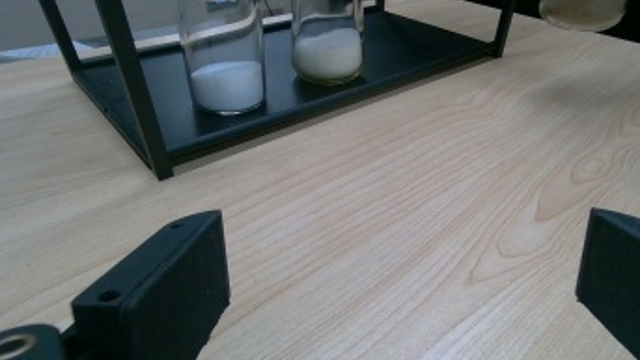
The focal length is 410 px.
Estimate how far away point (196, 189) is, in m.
0.253
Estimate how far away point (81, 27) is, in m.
1.305
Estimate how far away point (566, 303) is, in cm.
19.5
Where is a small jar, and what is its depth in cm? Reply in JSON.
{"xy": [219, 21], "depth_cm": 27.6}
